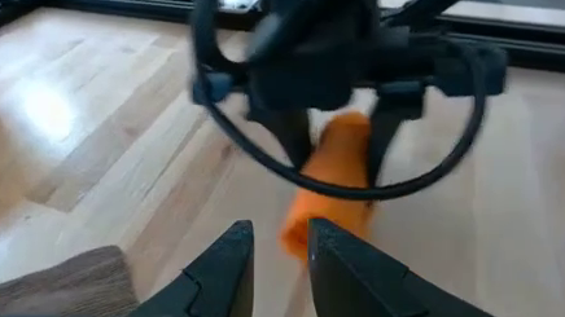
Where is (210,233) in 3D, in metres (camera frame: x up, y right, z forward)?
(-0.050, -0.048, 0.275)

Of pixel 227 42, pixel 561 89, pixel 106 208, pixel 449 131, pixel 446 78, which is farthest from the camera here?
pixel 227 42

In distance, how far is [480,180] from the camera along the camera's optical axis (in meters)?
0.324

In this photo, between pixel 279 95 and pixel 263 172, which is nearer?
pixel 279 95

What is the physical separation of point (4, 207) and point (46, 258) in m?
0.066

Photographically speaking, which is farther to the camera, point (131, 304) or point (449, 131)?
point (449, 131)

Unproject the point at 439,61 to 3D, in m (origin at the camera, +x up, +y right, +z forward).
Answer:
(0.050, 0.080, 0.224)

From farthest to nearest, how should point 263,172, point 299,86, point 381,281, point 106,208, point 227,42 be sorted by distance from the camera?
point 227,42
point 263,172
point 106,208
point 299,86
point 381,281

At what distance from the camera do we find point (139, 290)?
0.240 meters

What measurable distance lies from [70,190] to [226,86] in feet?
0.493

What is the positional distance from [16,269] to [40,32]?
39.0 cm

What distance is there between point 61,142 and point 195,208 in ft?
0.483

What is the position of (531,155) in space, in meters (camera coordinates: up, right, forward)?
(0.002, 0.193, 0.347)

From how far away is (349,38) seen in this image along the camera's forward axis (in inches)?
7.51

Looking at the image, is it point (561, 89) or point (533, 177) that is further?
point (561, 89)

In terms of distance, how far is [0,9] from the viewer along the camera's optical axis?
0.530m

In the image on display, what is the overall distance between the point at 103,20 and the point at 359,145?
1.453 ft

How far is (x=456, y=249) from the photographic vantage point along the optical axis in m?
0.274

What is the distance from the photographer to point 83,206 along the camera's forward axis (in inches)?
11.38

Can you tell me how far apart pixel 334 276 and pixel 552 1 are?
301.3 centimetres

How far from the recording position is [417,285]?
0.232ft

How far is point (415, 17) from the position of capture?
46.1cm

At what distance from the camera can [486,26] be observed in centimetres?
47.9
